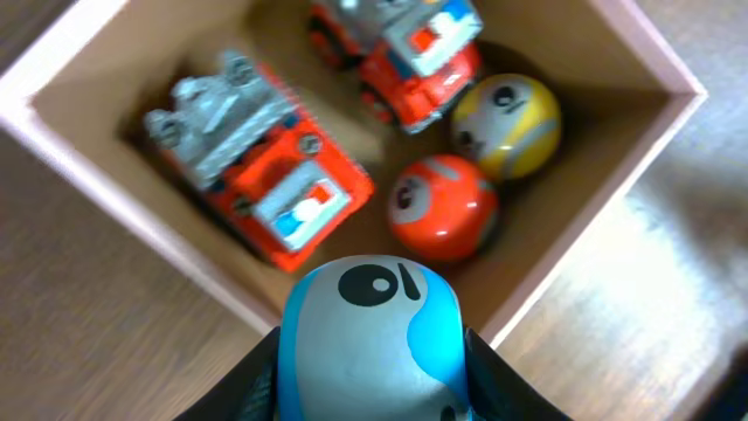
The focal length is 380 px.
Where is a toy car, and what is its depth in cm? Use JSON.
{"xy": [240, 138], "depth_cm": 16.2}
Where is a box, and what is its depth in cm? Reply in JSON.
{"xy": [118, 48], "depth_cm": 14.0}
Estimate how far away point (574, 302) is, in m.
0.269
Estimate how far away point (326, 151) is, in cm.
18.0
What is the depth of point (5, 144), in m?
0.210
